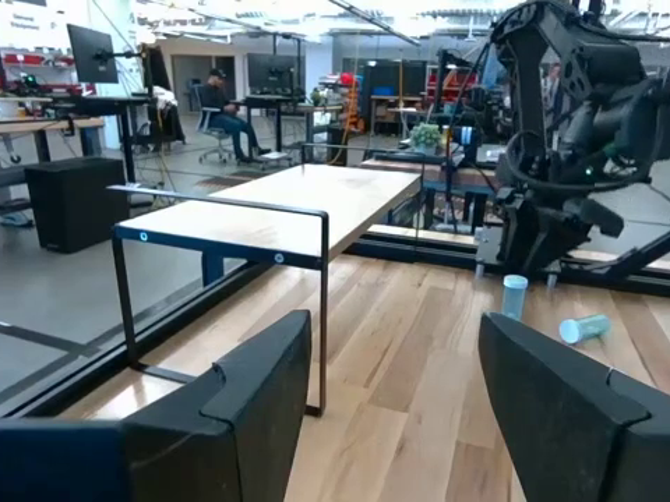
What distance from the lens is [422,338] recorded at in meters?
0.50

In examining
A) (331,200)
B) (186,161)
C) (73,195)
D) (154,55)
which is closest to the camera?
(331,200)

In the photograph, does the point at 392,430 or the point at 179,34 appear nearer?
the point at 392,430

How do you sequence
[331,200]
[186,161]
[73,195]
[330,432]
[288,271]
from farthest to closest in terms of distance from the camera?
1. [186,161]
2. [73,195]
3. [288,271]
4. [331,200]
5. [330,432]

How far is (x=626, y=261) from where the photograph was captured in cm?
62.6

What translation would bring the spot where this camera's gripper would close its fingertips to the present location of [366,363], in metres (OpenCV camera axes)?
(0.015, 0.094, 0.348)

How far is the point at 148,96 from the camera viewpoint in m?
3.91

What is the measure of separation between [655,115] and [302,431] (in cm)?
45.3

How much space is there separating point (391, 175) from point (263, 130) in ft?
13.87

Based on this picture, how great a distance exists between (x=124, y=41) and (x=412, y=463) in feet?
15.70

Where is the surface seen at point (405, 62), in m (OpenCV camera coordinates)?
(0.614, -1.637, 3.887)

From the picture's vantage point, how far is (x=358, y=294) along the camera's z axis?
613 millimetres

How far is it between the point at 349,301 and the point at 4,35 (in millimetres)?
4330

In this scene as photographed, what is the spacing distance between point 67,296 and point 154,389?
2.40 m

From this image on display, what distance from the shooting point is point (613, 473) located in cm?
5.9

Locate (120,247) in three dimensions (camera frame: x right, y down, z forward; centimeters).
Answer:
(-18.6, -0.3, 40.6)

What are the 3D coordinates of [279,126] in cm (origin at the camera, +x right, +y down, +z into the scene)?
(-53.0, -121.7, 446.1)

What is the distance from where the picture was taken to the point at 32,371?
5.973 feet

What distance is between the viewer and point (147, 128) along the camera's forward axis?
419.4cm

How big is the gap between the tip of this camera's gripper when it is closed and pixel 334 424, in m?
0.29

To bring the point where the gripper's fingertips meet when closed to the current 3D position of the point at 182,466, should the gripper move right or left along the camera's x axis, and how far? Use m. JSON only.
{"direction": "left", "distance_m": 0.031}

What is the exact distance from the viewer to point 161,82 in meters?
4.22

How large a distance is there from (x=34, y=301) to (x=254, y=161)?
2.63 meters

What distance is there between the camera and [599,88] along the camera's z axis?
1.530ft

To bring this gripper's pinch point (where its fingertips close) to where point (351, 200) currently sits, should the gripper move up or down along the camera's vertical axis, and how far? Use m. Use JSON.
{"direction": "up", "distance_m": 0.077}

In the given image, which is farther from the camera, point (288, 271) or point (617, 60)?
point (288, 271)
